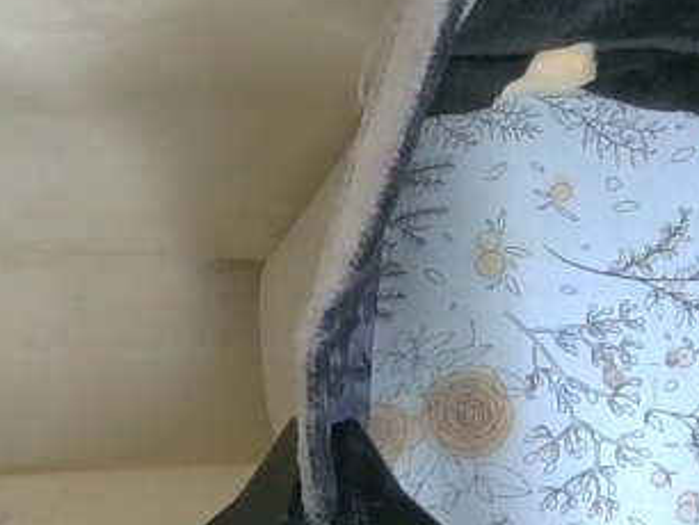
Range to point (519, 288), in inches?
approximately 15.1 inches
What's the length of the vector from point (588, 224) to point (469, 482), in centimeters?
approximately 12.3 centimeters
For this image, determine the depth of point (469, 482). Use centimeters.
approximately 38.7 centimeters
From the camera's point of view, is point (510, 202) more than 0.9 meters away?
nope
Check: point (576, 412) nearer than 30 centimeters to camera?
nope
